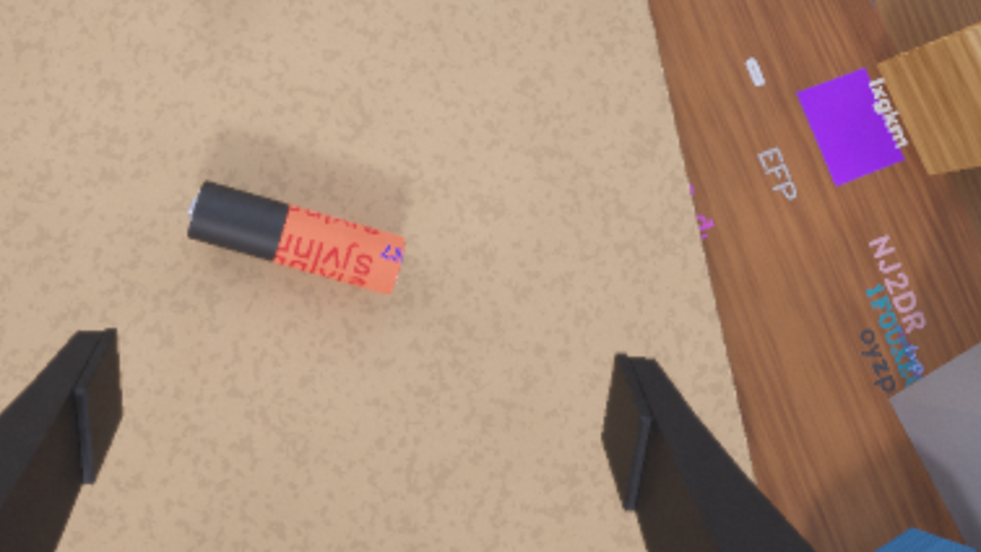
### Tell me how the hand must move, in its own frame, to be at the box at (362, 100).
Left by 0.3 cm, up by 1.8 cm, forward by 9.3 cm.

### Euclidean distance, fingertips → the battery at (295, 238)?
6.3 cm.

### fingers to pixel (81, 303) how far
9.2 cm.

